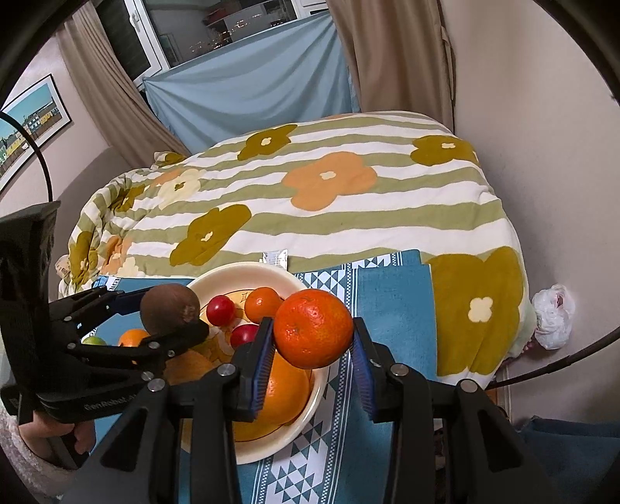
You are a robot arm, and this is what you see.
Find the depth of the spot at column 127, row 373. (Unit: millimetres) Return JSON.
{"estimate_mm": 85}

closest to cam between the spot at column 250, row 359 and the spot at column 357, row 263? Return JSON.
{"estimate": "spot at column 250, row 359"}

In this picture, how far from the camera is the spot at column 144, row 235? (Unit: millimetres) Return JSON.
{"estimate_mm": 826}

Does the spot at column 441, row 335 lie beyond 200 millimetres of the camera? Return JSON.
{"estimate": true}

Less than 800 millimetres between the lens and the spot at column 145, row 116? Return JSON.
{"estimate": false}

Distance between the spot at column 144, row 235 and the spot at column 464, row 141 please
(Unit: millimetres) Return JSON.
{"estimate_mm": 1295}

What depth does the camera see the spot at column 464, row 141 at? (Unit: millimetres) Return JSON.
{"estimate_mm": 617}

